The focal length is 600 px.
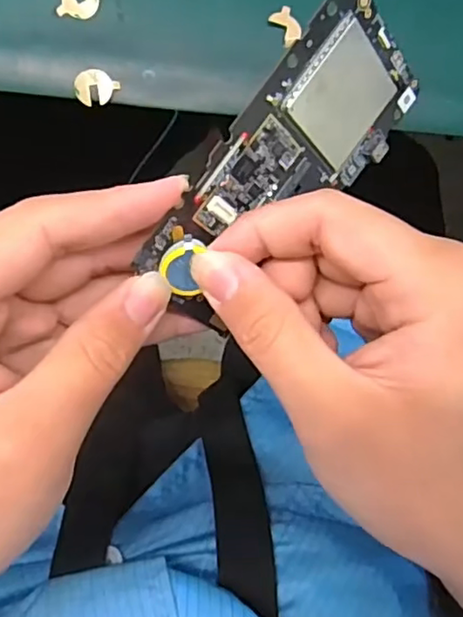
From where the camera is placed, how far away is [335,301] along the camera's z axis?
217 mm

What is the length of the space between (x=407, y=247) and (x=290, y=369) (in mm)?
50

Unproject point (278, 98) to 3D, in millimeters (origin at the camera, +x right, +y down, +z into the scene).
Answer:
(16, -70, 193)

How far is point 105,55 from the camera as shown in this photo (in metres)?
0.273

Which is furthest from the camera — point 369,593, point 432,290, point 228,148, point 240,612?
point 369,593

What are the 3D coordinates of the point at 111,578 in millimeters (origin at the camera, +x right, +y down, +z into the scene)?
(-60, 133, 314)

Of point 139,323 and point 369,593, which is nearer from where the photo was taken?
point 139,323

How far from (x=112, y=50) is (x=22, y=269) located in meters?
0.153

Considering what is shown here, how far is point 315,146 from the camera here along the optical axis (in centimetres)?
21.2

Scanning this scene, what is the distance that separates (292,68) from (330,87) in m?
0.018

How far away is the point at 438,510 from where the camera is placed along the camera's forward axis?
0.181 m

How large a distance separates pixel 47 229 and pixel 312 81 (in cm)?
10.1

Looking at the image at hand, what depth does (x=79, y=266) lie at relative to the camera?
7.61 inches

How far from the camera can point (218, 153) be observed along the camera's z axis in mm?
192

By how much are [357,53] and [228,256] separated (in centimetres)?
8.5

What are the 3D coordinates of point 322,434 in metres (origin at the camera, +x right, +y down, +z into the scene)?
(0.026, 0.036, 0.180)

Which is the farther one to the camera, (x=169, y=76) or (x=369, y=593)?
(x=369, y=593)

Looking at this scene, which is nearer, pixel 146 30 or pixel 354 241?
pixel 354 241

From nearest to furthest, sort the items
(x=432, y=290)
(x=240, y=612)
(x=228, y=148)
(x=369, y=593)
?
(x=432, y=290), (x=228, y=148), (x=240, y=612), (x=369, y=593)

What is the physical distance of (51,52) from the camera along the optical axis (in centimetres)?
27.1

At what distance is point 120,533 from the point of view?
37.0 centimetres

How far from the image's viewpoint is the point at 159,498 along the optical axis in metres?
0.393

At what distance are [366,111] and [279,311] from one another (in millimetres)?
89
